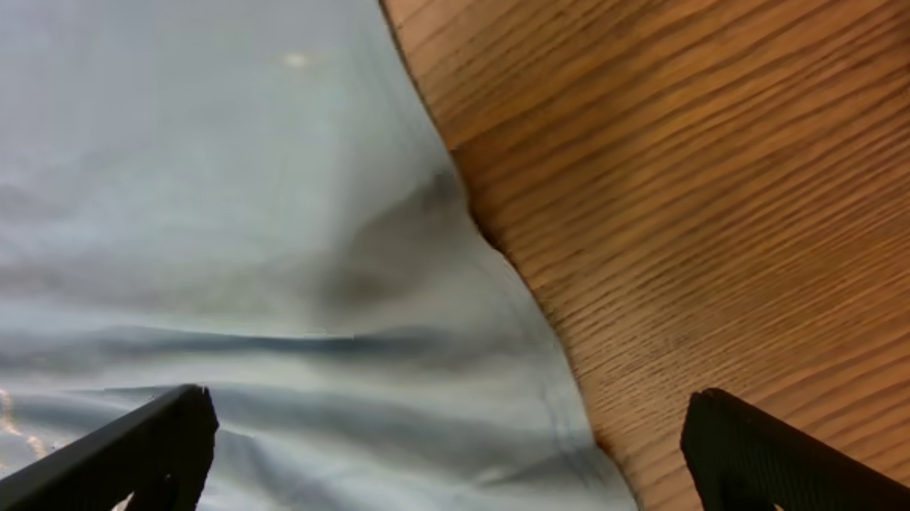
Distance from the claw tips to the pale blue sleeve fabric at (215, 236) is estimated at 14.8cm.
